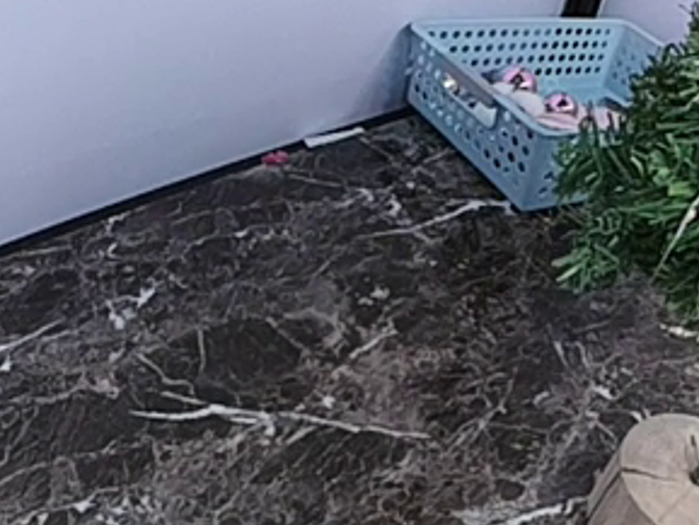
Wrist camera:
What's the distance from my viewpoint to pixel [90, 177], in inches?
23.7 in

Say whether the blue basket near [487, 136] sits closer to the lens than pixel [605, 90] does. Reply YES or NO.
YES

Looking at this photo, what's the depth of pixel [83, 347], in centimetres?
48.4 cm

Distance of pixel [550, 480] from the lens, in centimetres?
45.9 cm

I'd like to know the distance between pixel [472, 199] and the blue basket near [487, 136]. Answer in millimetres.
56 mm

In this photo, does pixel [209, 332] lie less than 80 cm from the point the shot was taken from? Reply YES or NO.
YES

